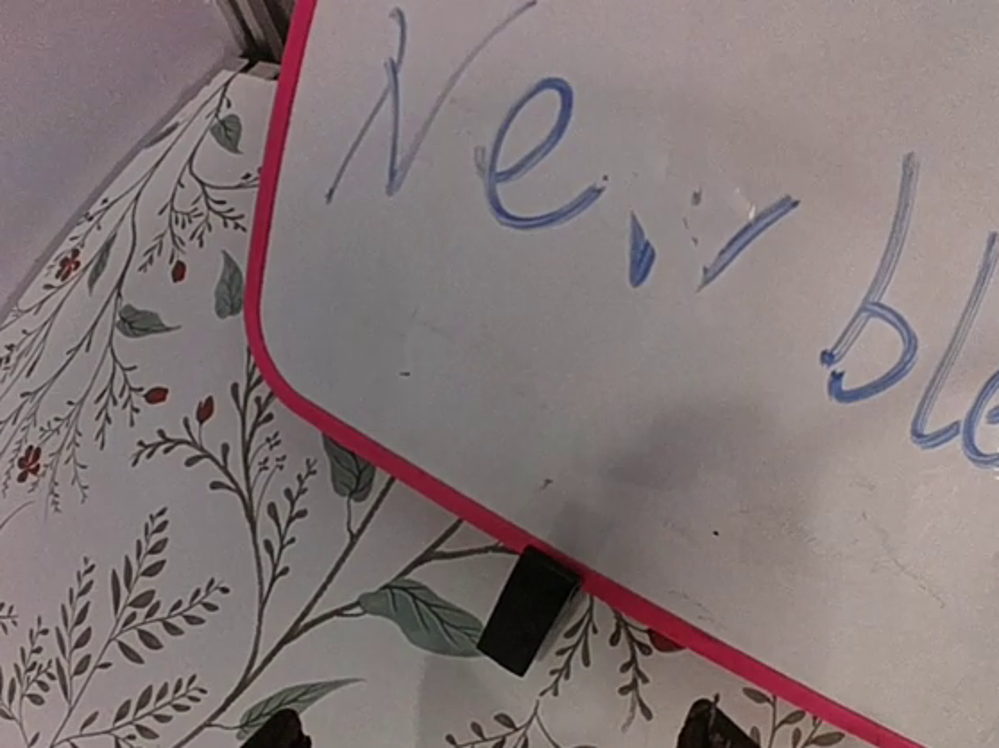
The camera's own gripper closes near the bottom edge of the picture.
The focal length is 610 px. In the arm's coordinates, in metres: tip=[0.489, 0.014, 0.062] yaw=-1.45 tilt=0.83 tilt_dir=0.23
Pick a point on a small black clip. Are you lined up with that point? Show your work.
Small black clip: pixel (539, 589)
Where the gripper would land if it went straight down: (519, 709)
Gap right in the image: about 0.008 m
Gap up in the image: about 0.028 m
Image right, in the arm's axes = (cos(yaw), sin(yaw)) = (cos(-1.45), sin(-1.45)) = (0.121, -0.993)
Image up, in the arm's axes = (-sin(yaw), cos(yaw)) = (0.993, 0.121)
Move = gap right * image right + gap up * image up = 0.008 * (0.121, -0.993) + 0.028 * (0.993, 0.121) = (0.029, -0.005) m
Goal = tip + move = (0.489, 0.014) + (0.029, -0.005) = (0.518, 0.009) m
Distance to move = sqrt(0.029^2 + (-0.005)^2) = 0.029 m
Lined up (within 0.02 m)? 0.029 >= 0.02, so no
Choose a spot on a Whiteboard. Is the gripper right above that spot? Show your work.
Whiteboard: pixel (674, 278)
Where the gripper would land if it went straight down: (519, 709)
Gap right in the image: about 0.036 m
Gap up in the image: about 0.075 m
Image right, in the arm's axes = (cos(yaw), sin(yaw)) = (cos(-1.45), sin(-1.45)) = (0.121, -0.993)
Image up, in the arm's axes = (-sin(yaw), cos(yaw)) = (0.993, 0.121)
Move = gap right * image right + gap up * image up = 0.036 * (0.121, -0.993) + 0.075 * (0.993, 0.121) = (0.079, -0.027) m
Goal = tip + move = (0.489, 0.014) + (0.079, -0.027) = (0.568, -0.013) m
Distance to move = sqrt(0.079^2 + (-0.027)^2) = 0.083 m
Lined up (within 0.02 m)? 0.083 >= 0.02, so no
